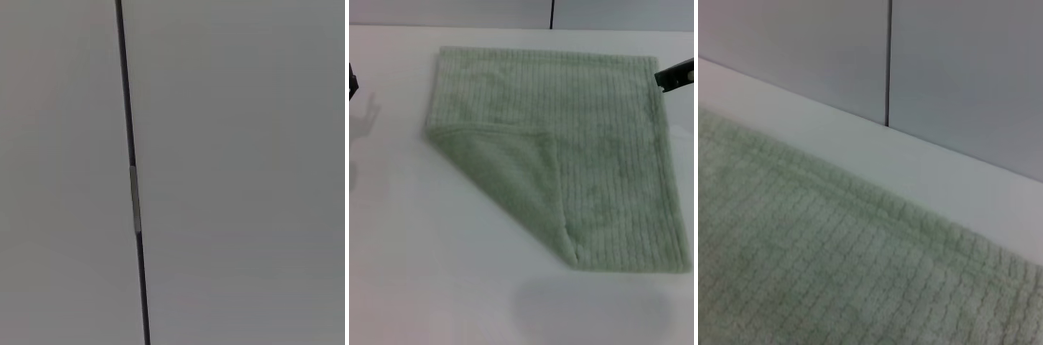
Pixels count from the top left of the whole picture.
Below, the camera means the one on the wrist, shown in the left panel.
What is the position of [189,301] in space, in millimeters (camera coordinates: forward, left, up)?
(403, -12, -90)

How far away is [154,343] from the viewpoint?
0.411m

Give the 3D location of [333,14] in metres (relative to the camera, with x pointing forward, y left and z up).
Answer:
(0.360, -0.101, 0.100)

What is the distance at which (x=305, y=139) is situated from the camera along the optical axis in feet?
1.233

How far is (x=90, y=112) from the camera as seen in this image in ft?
1.246

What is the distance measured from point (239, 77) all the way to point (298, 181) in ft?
0.262

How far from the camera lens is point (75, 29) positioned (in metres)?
0.370

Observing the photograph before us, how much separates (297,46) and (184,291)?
18.2 centimetres

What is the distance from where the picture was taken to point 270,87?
0.370 m

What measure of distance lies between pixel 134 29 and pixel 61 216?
133 mm

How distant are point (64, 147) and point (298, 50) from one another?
0.541 ft

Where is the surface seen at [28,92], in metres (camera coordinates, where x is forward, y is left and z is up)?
(0.379, 0.092, 0.052)

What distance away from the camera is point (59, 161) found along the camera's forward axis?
387 millimetres

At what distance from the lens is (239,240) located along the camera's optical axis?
39.2 cm

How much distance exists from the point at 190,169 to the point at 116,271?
0.088 m

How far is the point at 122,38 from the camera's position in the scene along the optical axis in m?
0.369

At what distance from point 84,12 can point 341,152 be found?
7.45 inches

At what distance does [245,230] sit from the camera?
0.390 meters
